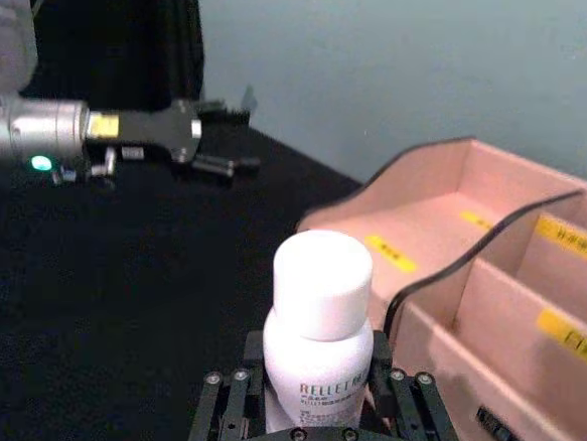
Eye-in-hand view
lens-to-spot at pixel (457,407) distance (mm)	211
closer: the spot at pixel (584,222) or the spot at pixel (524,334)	spot at pixel (524,334)
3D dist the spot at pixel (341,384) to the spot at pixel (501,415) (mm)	106
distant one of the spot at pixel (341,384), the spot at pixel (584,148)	spot at pixel (584,148)
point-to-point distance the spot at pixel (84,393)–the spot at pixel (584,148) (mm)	461
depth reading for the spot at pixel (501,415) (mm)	186
